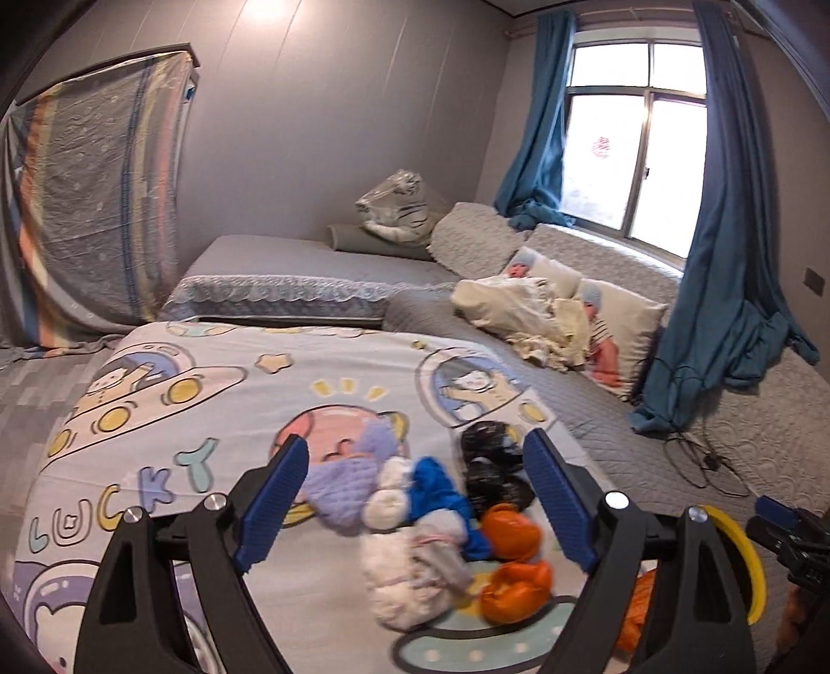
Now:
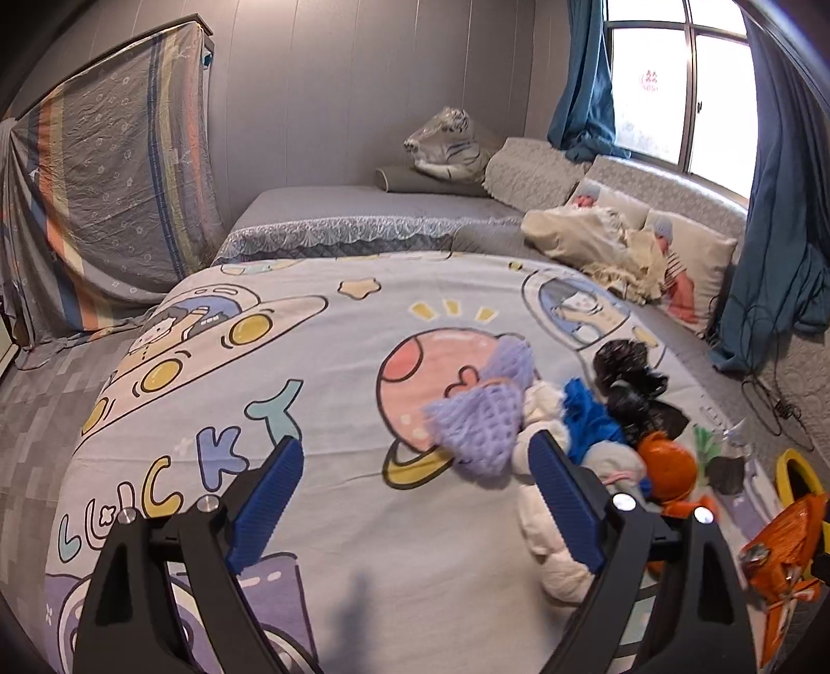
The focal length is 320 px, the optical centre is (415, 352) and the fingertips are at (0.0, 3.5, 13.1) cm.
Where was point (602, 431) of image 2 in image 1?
[445, 500]
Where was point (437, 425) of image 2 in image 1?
[304, 485]
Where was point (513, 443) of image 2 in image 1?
[362, 504]
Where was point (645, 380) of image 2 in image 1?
[504, 457]
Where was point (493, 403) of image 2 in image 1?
[350, 472]
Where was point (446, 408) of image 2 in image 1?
[312, 473]
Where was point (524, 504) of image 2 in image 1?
[363, 549]
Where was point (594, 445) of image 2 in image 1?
[433, 511]
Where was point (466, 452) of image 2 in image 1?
[321, 507]
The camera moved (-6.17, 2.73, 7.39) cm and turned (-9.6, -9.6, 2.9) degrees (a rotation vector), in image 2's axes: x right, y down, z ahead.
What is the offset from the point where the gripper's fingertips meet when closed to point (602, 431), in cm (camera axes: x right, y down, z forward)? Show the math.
Same point in image 1: (445, 500)
Lens distortion: too large to triangulate
Depth: about 20.6 cm
Right of the camera: about 14.0 cm
Down from the camera: about 5.9 cm
Offset = (right, down, depth) - fingertips = (14.0, 5.9, 20.6) - (0.0, 3.5, 13.1) = (14.0, 2.4, 7.5) cm
Between the fingers? no
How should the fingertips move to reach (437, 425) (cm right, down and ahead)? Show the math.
Same point in image 1: (304, 485)
Lens distortion: too large to triangulate
Depth: about 20.2 cm
Right of the camera = (x - centre x) * depth / focal length = (437 - 415) * 20.2 / 320 = 1.4 cm
Down from the camera = (y - centre y) * depth / focal length = (425 - 352) * 20.2 / 320 = 4.6 cm
Offset = (right, down, depth) - fingertips = (1.4, 4.6, 20.2) - (0.0, 3.5, 13.1) = (1.4, 1.1, 7.1) cm
Between the fingers? no
